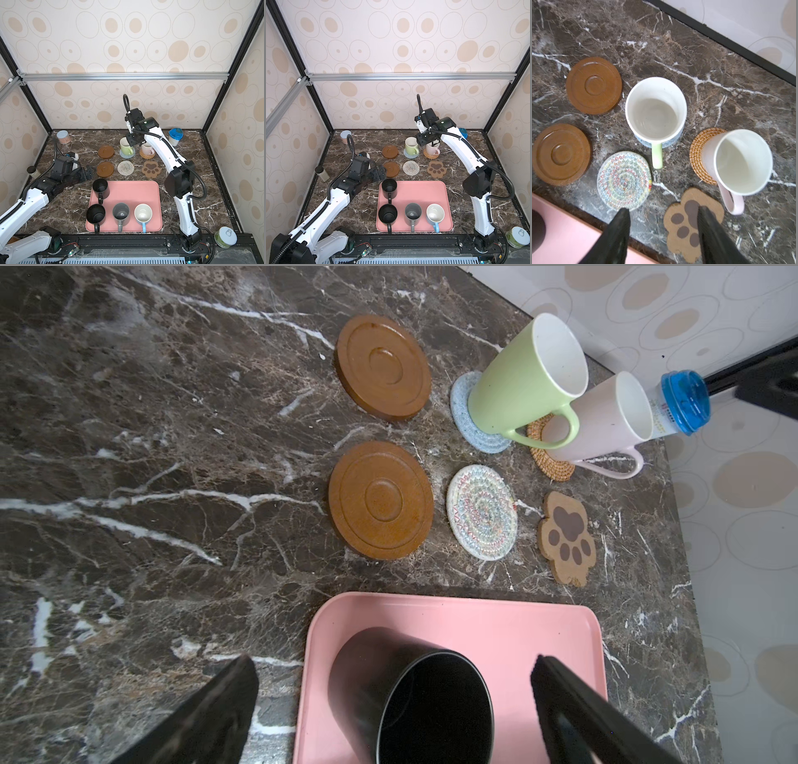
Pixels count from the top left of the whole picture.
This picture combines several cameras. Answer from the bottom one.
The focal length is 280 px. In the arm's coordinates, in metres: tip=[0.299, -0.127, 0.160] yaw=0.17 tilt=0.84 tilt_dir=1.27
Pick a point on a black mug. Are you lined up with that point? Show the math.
Black mug: pixel (410, 697)
Spot straight below the gripper: (314, 629)
Error right in the image ~ 0.085 m
Error up in the image ~ -0.056 m
Image right, in the arm's axes = (cos(yaw), sin(yaw)) = (cos(0.17), sin(0.17)) = (0.986, 0.169)
Image up, in the arm's axes = (-sin(yaw), cos(yaw)) = (-0.169, 0.986)
Move = error right * image right + error up * image up = 0.085 * (0.986, 0.169) + (-0.056) * (-0.169, 0.986) = (0.093, -0.041) m
Target = tip + move = (0.299, -0.127) + (0.093, -0.041) = (0.392, -0.168) m
Length of the move = sqrt(0.093**2 + (-0.041)**2) = 0.102 m
Lined up (within 0.02 m)? 0.102 >= 0.02, so no
